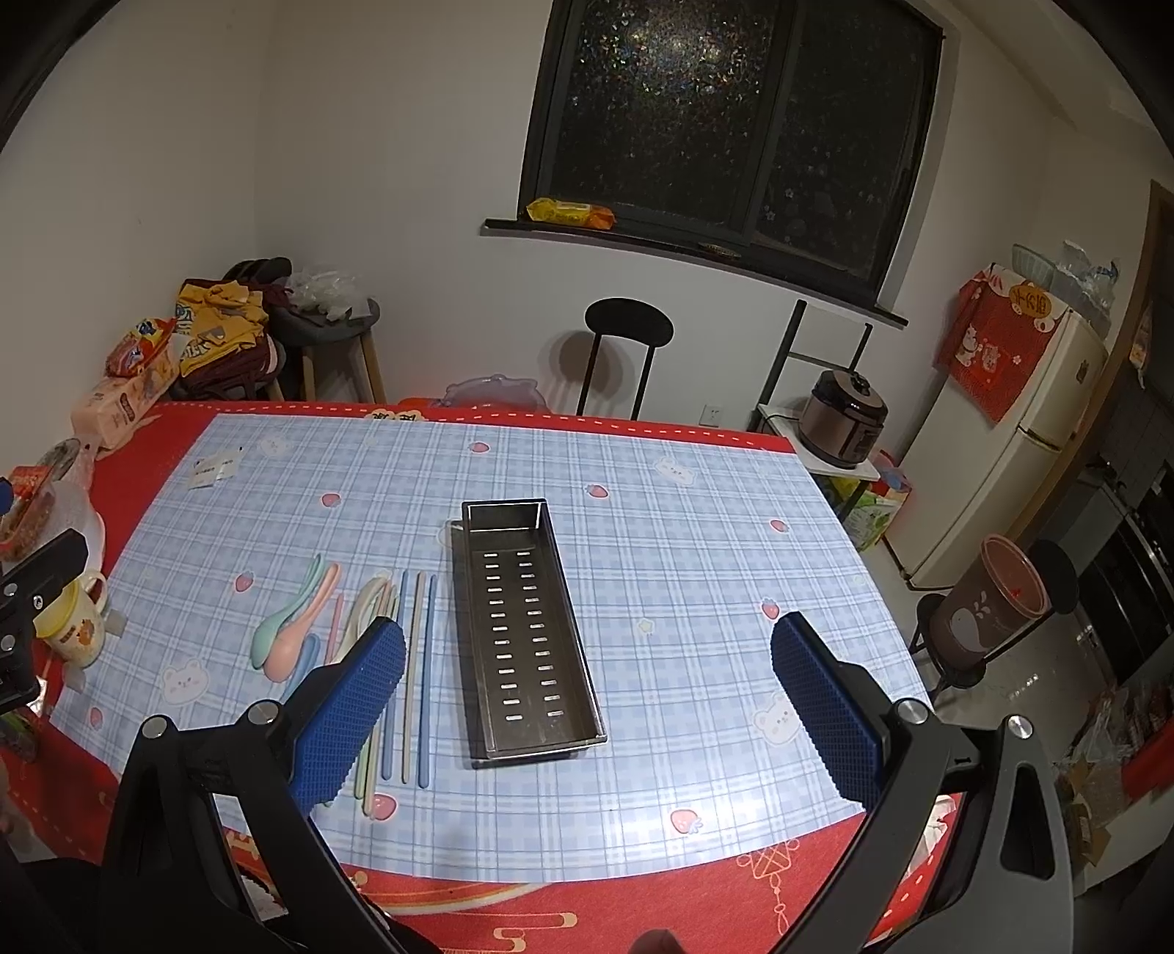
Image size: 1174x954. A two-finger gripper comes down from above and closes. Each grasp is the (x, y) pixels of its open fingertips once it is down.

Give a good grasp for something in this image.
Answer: [[271, 637], [309, 667]]

